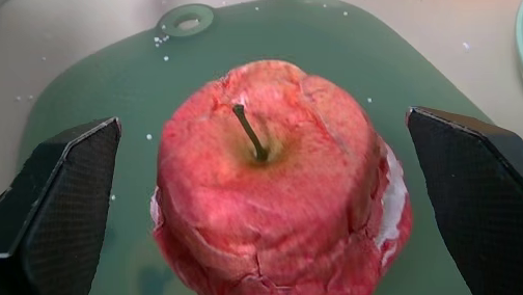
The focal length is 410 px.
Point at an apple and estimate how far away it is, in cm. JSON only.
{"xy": [276, 187], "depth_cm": 9.3}
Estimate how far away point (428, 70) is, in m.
0.204
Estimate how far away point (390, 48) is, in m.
0.220
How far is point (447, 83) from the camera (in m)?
0.196
